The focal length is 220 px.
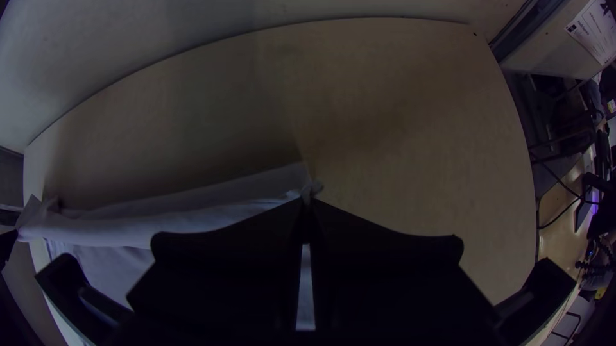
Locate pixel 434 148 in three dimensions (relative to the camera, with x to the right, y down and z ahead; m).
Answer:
(0.130, 0.002, 0.198)

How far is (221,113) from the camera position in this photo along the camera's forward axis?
209mm

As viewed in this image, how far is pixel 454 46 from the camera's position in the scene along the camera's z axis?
227 mm

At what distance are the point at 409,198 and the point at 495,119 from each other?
168mm

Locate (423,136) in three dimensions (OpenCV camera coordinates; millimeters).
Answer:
(118, -10, 201)

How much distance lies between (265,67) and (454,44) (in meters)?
0.251

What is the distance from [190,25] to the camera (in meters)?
0.213

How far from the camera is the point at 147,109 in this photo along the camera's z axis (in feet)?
0.703

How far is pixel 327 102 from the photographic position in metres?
0.210

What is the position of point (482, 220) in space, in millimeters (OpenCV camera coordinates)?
(198, 83, 179)

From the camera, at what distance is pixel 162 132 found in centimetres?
20.7

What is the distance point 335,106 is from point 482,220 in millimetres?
212

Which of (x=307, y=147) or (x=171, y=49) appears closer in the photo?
(x=307, y=147)

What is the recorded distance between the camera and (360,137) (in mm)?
202

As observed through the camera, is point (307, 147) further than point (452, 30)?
No

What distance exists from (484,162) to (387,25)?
201 millimetres

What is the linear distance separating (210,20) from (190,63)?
2.24 inches

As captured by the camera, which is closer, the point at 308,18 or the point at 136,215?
the point at 136,215

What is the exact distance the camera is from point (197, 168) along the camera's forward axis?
0.198 m

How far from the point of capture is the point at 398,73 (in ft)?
0.710

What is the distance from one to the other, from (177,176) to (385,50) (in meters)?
0.263
